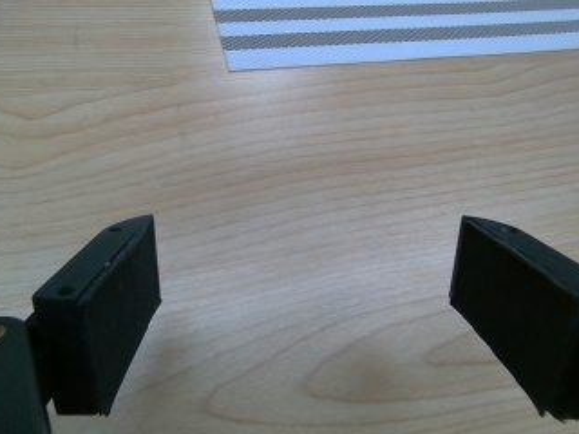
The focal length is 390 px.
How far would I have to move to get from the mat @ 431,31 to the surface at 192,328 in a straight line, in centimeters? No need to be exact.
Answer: 20 centimeters.
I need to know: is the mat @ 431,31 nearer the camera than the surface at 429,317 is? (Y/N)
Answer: N.
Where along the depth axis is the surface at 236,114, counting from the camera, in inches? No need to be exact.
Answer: 7 inches.
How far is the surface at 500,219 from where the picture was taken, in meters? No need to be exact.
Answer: 0.16 meters.
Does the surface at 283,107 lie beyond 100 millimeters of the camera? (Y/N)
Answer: Y.
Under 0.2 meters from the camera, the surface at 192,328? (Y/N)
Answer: Y.
